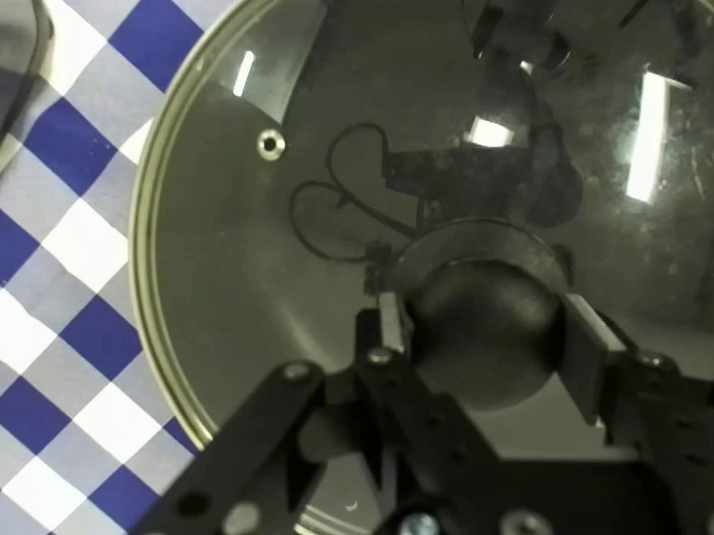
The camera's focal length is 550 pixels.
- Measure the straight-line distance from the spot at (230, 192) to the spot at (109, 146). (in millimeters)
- ~151 millimeters
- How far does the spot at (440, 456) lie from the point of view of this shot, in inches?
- ~3 inches
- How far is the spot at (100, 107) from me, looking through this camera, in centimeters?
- ~31 centimeters
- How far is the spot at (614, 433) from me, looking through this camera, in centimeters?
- ~12 centimeters
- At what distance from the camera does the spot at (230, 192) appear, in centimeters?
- ~20 centimeters
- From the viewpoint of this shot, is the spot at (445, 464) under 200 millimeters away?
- Yes
